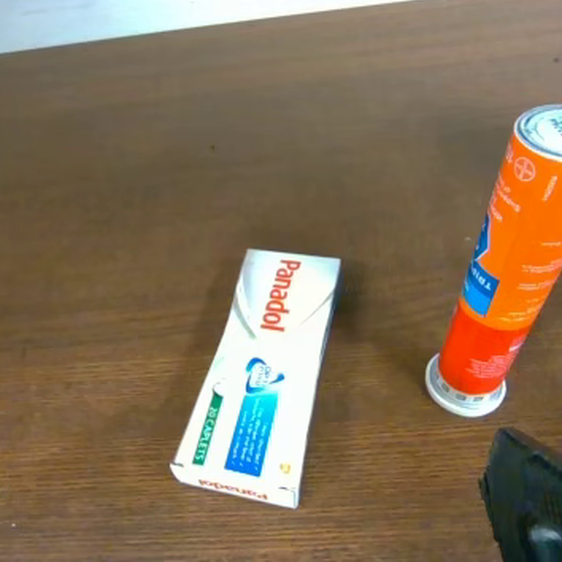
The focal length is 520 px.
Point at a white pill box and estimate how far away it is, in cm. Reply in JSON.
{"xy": [237, 459], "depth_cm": 20.2}
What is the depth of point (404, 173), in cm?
35.1
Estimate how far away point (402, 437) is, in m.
0.228
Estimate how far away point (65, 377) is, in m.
0.270
